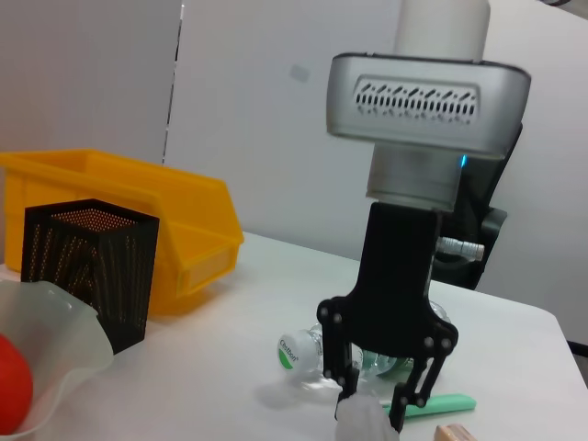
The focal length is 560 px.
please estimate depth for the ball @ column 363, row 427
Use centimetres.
35.2 centimetres
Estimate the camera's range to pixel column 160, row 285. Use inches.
20.0 inches
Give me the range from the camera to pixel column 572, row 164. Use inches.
90.8 inches
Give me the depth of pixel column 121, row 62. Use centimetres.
76.2 centimetres
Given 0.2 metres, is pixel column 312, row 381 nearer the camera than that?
No
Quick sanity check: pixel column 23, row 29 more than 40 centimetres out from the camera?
Yes
